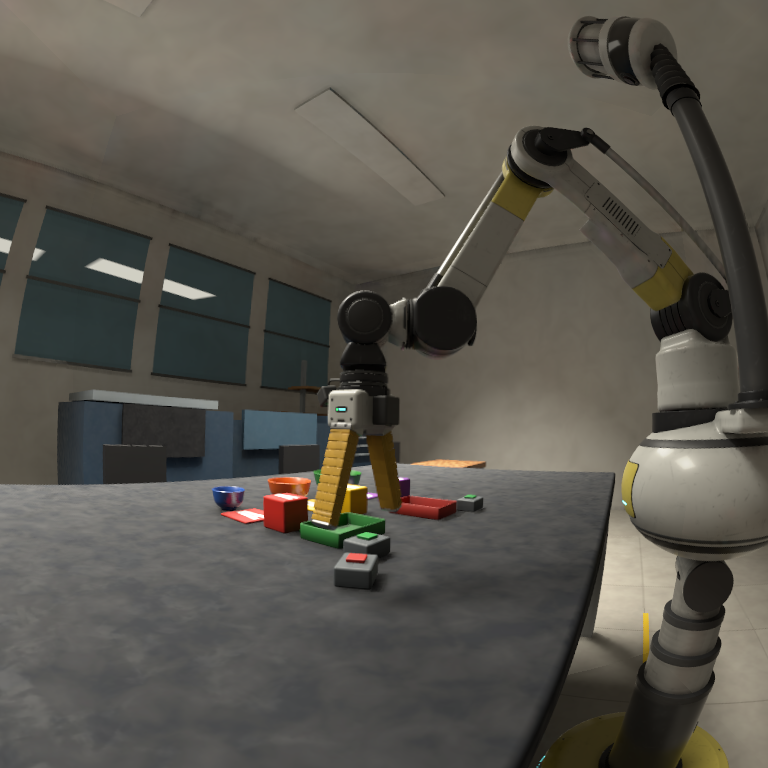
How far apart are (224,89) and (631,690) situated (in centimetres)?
406.9

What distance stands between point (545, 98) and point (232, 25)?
7.234ft

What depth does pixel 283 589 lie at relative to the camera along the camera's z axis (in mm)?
446

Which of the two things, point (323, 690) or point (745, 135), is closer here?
point (323, 690)

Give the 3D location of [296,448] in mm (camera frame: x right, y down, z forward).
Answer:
(-599, 441, 2642)

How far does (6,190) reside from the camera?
2.150 m

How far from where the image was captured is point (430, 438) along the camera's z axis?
5.474m

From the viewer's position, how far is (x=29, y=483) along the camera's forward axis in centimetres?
244.9

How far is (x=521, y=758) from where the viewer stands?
0.531 ft

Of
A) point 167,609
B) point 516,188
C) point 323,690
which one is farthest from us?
point 516,188

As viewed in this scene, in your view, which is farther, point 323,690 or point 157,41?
point 157,41

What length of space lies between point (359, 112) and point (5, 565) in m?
3.235

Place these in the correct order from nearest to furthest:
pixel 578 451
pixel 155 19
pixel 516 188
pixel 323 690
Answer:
pixel 323 690 → pixel 516 188 → pixel 155 19 → pixel 578 451

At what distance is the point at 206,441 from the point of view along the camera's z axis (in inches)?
98.48

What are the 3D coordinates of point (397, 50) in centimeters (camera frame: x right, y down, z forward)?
(8.7, -214.6, 191.4)

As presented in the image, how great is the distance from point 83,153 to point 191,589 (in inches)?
160.18

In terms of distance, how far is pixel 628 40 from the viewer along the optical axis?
38.8cm

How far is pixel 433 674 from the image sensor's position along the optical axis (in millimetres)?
271

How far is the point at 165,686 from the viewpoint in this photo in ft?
0.695

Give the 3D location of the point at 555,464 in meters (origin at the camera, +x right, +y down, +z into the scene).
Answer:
(2.092, 0.982, 4.456)

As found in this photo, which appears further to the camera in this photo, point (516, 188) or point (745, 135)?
point (745, 135)

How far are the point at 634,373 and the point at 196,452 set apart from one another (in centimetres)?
451.5

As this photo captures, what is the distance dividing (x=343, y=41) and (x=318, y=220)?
255.1 centimetres
